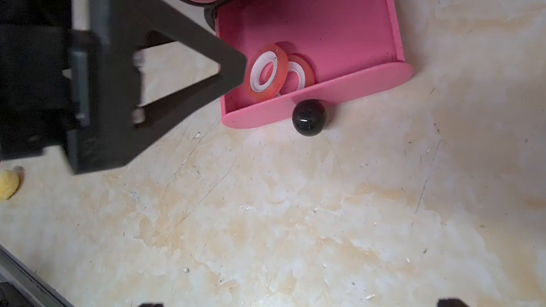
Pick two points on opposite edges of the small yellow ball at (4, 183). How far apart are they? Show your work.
Actual span ≈ 5.5 cm
Opposite edges: (0, 201), (8, 170)
Span in pixels = √((8 − 0)² + (201 − 170)²) = 32 px
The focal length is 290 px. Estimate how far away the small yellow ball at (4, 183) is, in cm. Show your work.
Depth = focal length × actual span / span in pixels = 290 × 5.5 / 32 = 49.8 cm
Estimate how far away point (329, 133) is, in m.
0.28
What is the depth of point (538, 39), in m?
0.22
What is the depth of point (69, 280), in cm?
40.8
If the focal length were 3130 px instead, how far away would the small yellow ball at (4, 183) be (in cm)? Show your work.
Depth = focal length × actual span / span in pixels = 3130 × 5.5 / 32 = 538.0 cm
